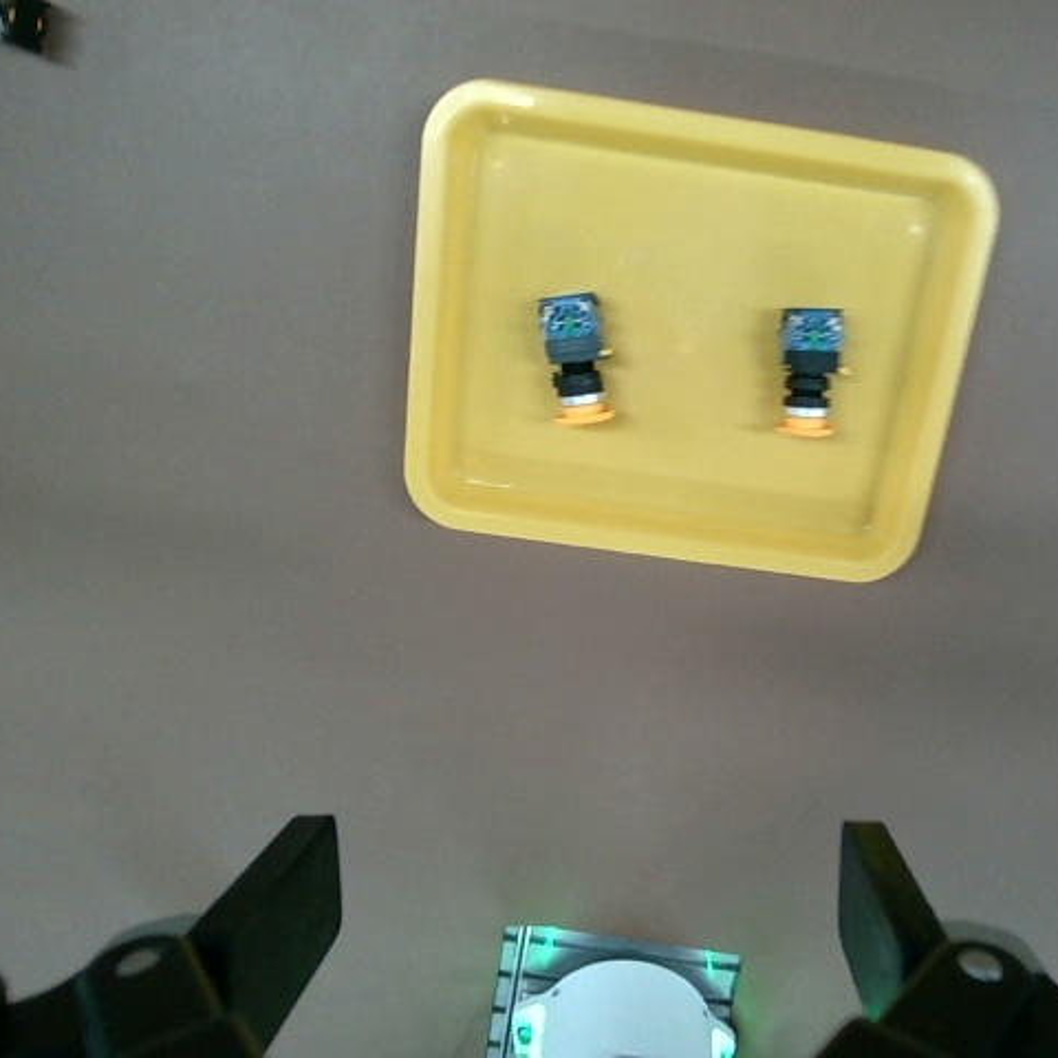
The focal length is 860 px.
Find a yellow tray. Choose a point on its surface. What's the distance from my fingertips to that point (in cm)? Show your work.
Where the fingertips would meet: at (599, 843), depth ≈ 16.4 cm
Yellow tray: at (702, 221), depth ≈ 51.9 cm
Ahead = object depth - fingertip depth = 51.9 - 16.4 = 35.5 cm
Right of the fingertips ≈ 3.9 cm
Down from the fingertips ≈ -24.9 cm
Total distance = sqrt(ahead^2 + right^2 + down^2) = sqrt(35.5^2 + 3.9^2 + (-24.9)^2) = 43.5 cm
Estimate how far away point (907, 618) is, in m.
0.60
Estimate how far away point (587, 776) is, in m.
0.64
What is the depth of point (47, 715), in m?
0.63
